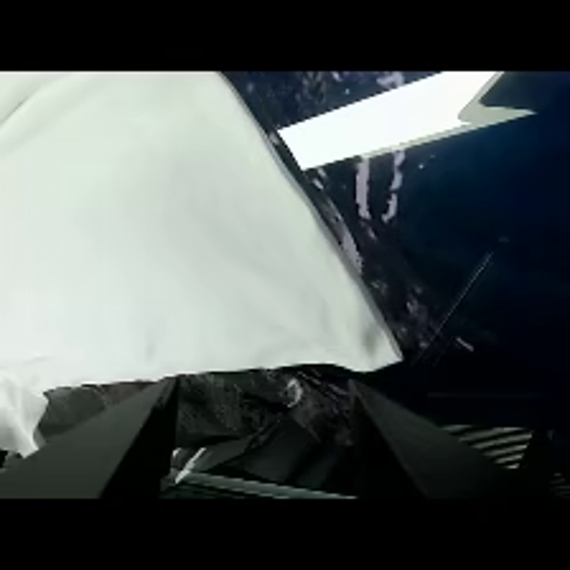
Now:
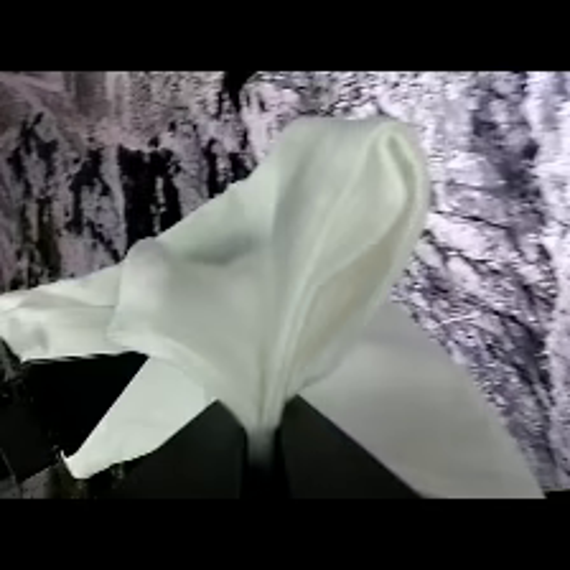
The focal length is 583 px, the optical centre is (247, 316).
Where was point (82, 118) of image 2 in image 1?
out of view
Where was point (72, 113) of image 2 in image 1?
out of view
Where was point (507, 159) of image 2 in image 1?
out of view
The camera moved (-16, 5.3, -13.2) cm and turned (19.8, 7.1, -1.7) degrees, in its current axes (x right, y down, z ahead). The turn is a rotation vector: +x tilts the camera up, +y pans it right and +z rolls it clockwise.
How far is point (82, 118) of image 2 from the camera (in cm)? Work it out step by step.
Same point in image 1: out of view, so can't triangulate
Estimated depth ≈ 49.8 cm
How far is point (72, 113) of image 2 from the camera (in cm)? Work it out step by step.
Same point in image 1: out of view, so can't triangulate
Estimated depth ≈ 50.1 cm
